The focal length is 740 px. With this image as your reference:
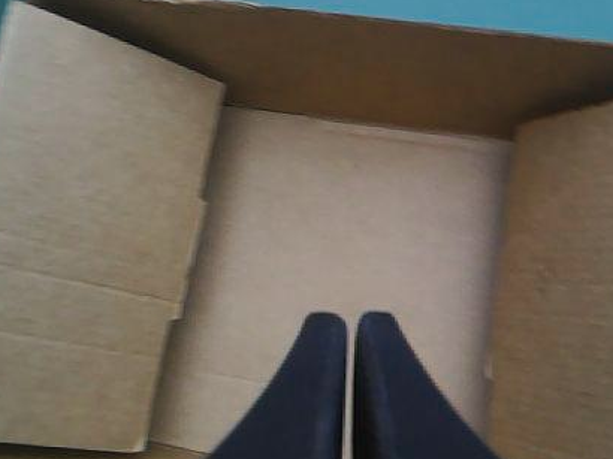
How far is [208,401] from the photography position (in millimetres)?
377

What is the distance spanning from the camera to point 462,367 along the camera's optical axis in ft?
1.199

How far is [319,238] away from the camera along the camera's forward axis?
1.268 ft

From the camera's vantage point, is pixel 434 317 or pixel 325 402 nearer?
pixel 325 402

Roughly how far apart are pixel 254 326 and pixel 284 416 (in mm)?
296

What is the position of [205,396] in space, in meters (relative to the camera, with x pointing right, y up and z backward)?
(-0.050, -0.082, -0.378)

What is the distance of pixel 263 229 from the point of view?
39.2 cm

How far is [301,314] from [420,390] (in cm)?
28.7

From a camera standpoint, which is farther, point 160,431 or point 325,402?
point 160,431

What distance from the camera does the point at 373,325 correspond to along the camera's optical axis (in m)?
0.114

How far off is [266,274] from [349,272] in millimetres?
43

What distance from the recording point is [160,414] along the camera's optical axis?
378mm

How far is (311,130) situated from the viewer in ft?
1.317

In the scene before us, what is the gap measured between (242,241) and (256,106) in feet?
0.242

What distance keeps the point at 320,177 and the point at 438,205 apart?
65mm

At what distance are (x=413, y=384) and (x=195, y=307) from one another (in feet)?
0.990

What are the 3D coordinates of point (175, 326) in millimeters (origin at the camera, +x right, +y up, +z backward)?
(-67, -49, -387)

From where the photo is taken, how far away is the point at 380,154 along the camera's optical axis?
0.392m

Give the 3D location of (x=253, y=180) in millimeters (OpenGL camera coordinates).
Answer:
(-29, 27, -399)

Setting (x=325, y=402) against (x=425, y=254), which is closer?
(x=325, y=402)

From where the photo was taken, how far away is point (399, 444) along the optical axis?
8.2 centimetres
